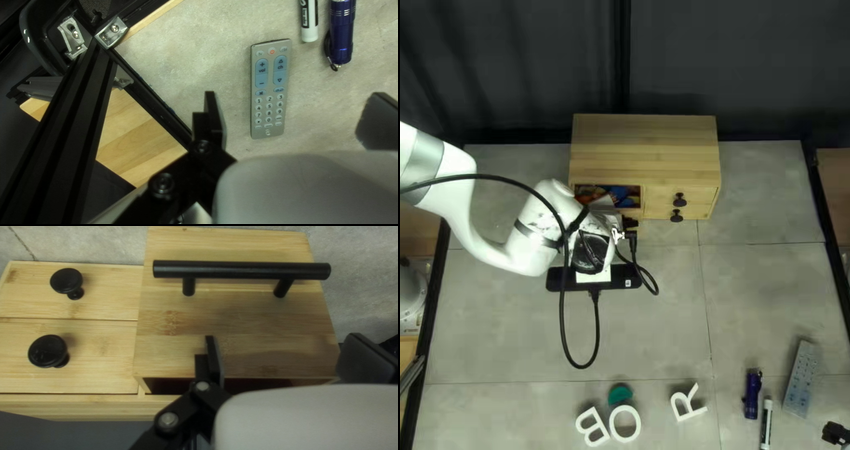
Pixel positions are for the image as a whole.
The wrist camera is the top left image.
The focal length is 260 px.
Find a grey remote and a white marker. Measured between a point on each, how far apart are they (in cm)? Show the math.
Grey remote: pixel (270, 89), depth ≈ 33.6 cm
White marker: pixel (308, 2), depth ≈ 27.8 cm
Offset in the image plane ≈ 9.4 cm
Depth offset = 33.6 − 27.8 = 5.8 cm
Straight-line distance = √(offset in the image plane² + depth offset²) = √(9.4² + 5.8²) = 11.0 cm
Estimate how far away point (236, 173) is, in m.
0.077
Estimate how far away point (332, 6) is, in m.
0.286
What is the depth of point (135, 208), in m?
0.091
